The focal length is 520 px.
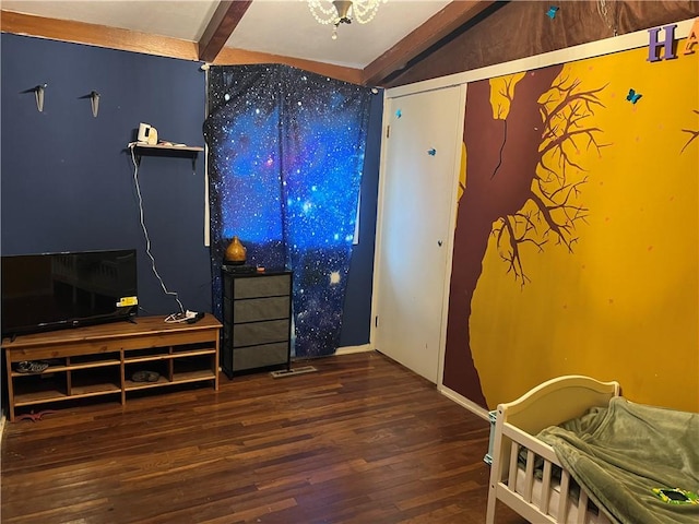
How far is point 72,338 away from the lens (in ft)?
9.81

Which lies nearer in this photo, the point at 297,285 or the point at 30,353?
the point at 30,353

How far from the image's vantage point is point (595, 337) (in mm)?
2600

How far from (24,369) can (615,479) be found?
2.98 metres

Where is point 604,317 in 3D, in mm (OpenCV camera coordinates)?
(1251, 270, 2551)

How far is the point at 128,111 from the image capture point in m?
3.39

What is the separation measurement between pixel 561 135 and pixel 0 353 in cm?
331

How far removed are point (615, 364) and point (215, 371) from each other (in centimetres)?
241

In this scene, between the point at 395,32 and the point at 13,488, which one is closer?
the point at 13,488

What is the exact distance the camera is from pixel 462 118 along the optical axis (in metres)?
3.44

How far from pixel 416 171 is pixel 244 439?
2240 millimetres

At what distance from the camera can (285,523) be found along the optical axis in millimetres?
2215

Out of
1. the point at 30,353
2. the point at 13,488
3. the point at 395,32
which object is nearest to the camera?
the point at 13,488

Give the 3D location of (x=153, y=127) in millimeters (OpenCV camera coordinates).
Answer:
(-1307, -899, 3469)

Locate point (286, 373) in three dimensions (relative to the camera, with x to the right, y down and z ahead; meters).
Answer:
(-0.47, 0.83, 3.85)

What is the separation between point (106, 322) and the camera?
3.30m

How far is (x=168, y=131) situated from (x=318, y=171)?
111 cm

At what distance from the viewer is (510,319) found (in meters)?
3.11

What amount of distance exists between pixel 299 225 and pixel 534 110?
1857 mm

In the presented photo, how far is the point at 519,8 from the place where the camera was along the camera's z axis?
3029mm

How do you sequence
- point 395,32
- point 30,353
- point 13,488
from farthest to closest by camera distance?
point 395,32 → point 30,353 → point 13,488

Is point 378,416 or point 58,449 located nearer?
point 58,449

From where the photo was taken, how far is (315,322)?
13.7ft
